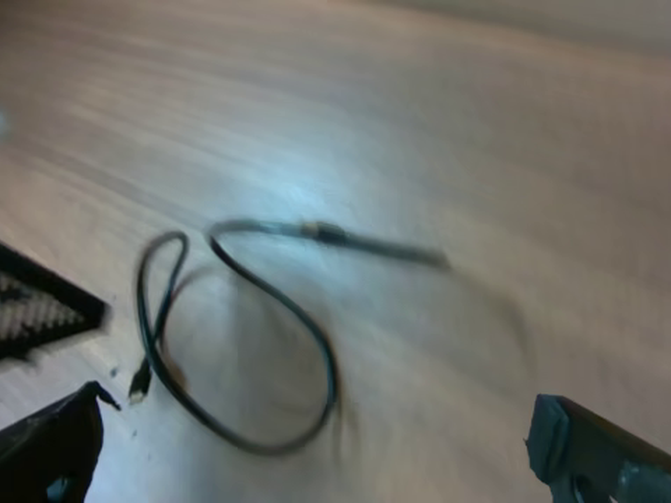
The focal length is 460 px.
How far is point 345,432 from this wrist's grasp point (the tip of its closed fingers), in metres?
0.212

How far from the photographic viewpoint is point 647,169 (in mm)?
270

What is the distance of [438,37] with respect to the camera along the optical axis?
1.137 feet

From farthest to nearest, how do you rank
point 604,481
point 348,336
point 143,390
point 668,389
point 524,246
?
point 143,390 > point 348,336 > point 524,246 > point 668,389 > point 604,481

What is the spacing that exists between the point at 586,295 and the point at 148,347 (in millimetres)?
318

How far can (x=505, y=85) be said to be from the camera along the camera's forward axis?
1.038 ft

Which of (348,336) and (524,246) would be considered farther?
(348,336)

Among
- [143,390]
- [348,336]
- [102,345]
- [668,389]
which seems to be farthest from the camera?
[102,345]

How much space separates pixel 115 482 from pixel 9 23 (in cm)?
61.7

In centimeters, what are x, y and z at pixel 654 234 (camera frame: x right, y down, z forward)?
(18.1, -1.0, 26.0)

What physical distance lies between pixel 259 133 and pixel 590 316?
0.918 ft

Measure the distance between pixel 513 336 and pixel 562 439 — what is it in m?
0.196

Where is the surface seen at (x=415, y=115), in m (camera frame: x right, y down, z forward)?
(0.059, -0.100, 0.335)

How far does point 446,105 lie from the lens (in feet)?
1.078

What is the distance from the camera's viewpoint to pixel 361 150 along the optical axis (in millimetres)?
344

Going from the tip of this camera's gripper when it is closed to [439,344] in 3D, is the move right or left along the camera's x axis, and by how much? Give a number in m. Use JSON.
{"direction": "right", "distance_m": 0.068}

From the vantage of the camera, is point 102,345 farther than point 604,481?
Yes

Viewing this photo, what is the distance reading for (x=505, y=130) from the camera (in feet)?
1.009

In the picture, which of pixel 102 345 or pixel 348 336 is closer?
pixel 348 336

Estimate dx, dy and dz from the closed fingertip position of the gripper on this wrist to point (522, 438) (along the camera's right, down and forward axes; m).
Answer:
(0.107, 0.070, 0.161)

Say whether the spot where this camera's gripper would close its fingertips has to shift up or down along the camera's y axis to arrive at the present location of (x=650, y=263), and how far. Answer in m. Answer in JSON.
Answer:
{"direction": "up", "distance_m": 0.028}

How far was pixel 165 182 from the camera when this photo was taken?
16.08 inches

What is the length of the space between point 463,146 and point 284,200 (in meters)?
0.139

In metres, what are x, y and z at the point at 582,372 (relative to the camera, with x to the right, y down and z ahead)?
(0.137, 0.067, 0.254)

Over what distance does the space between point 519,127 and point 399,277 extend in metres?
0.128

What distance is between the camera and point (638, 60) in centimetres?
28.9

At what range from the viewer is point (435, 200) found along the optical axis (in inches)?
12.28
